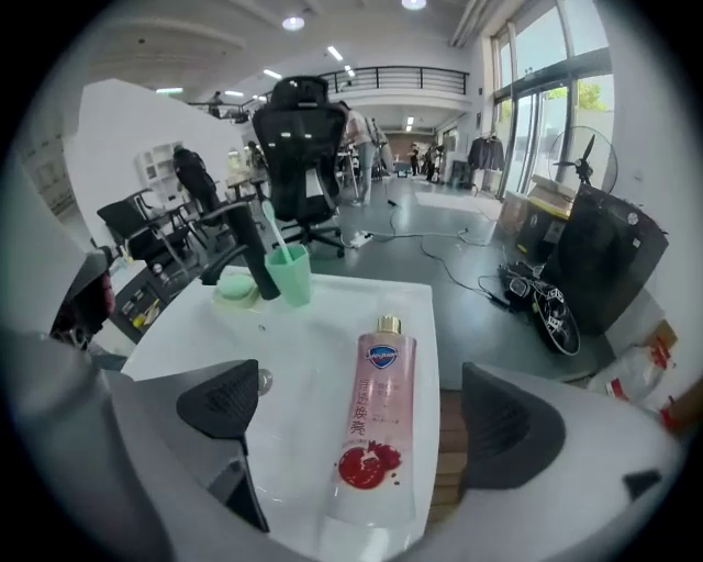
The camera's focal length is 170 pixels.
### Distance from camera to the spot at pixel 497,218 minus distance to the pink bottle @ 378,422: what is it? Measure in metres. No need to be exact. Answer in JSON.
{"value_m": 2.02}

### Work out how far the pink bottle @ 378,422 is from the spot at pixel 215,272. Measure in metres. No need to be exact. Answer in JSON.
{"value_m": 0.28}

### Depth reading at the spot at pixel 405,262? Measure in metres. No need to be exact. Answer in JSON.
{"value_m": 1.28}

### the spot at pixel 297,288 or the spot at pixel 489,306 nearer to camera
Answer in JSON.
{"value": "spot at pixel 297,288"}

### I need to know: is the spot at pixel 215,272 over 0.4 m from the camera? Answer in JSON.
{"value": false}

